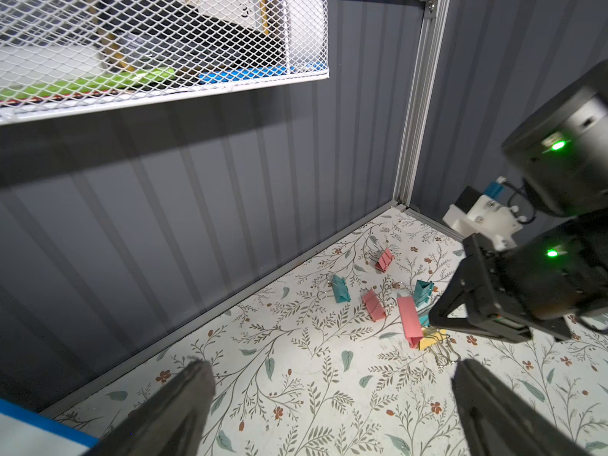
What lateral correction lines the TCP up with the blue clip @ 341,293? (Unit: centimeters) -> 2.2 centimeters right.
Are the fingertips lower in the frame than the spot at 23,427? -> No.
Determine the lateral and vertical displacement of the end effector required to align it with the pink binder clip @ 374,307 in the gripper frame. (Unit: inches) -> 3.1 inches right, 9.3 inches down.
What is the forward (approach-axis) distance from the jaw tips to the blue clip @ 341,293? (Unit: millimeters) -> 309 millimeters.
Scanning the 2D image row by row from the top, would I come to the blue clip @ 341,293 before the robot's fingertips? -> Yes.
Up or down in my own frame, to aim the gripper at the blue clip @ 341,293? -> Down.
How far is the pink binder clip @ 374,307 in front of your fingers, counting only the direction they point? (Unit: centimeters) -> 28.3 centimeters.
